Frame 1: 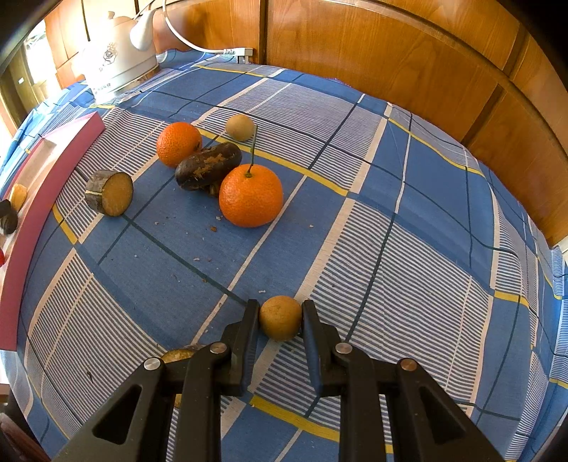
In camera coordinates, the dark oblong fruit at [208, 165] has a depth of 0.125 m.
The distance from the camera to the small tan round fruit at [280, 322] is 0.107 m.
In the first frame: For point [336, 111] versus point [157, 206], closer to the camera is point [157, 206].
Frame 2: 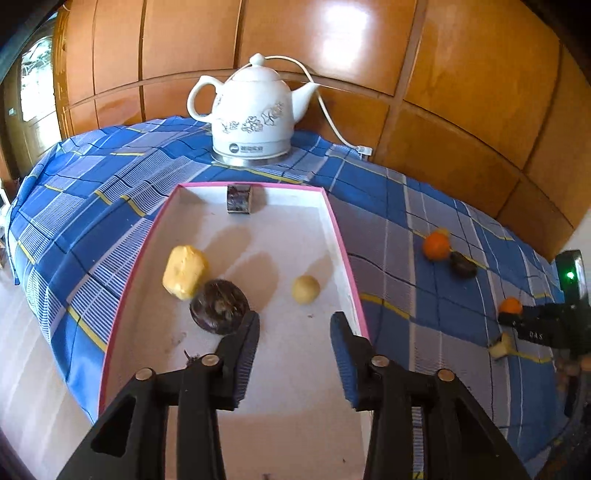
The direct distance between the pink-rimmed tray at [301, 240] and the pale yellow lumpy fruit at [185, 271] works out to 0.128 m.
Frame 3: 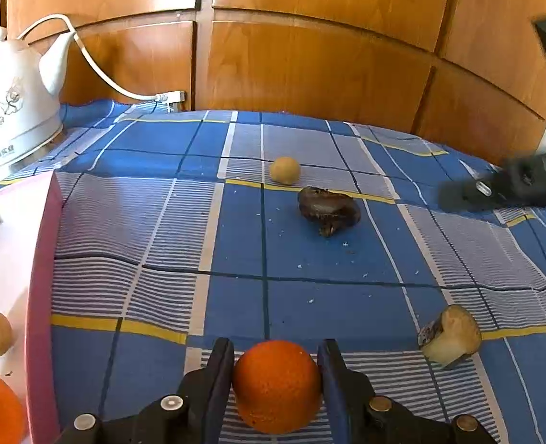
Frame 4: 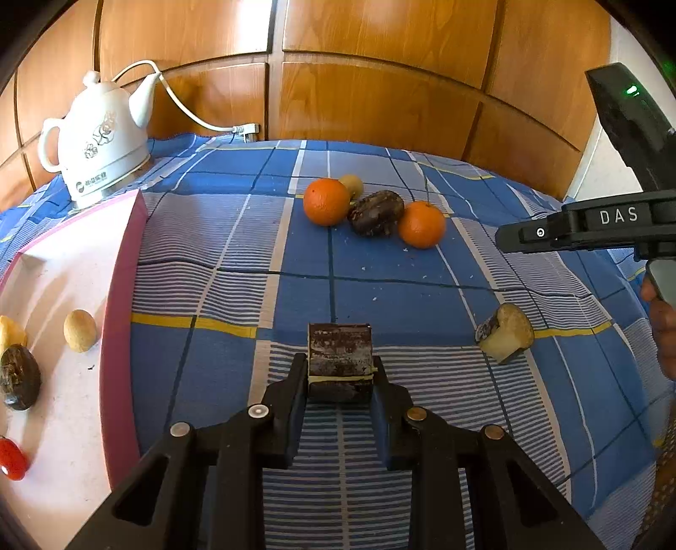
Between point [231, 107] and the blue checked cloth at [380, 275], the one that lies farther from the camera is point [231, 107].
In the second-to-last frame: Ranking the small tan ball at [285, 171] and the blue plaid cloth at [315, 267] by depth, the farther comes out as the small tan ball.
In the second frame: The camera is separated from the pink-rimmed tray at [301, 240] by 0.247 m.
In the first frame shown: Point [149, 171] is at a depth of 0.161 m.
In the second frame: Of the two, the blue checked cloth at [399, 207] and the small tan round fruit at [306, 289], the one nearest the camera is the small tan round fruit.
